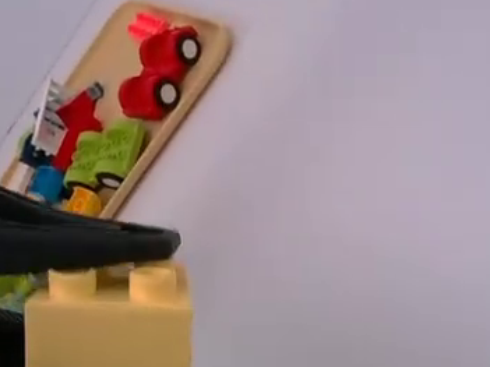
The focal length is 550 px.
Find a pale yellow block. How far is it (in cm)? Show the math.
Position in the image: (106, 335)
Edge pixels: (25, 331), (190, 331)
Apparent size = 190 - 25 = 165 px
Physical size ≈ 3.1 cm
Distance from the camera = focal length × physical size / apparent size = 550 × 3.1 / 165 = 10.3 cm
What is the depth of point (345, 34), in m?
0.385
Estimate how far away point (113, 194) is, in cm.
49.0
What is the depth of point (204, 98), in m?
0.476
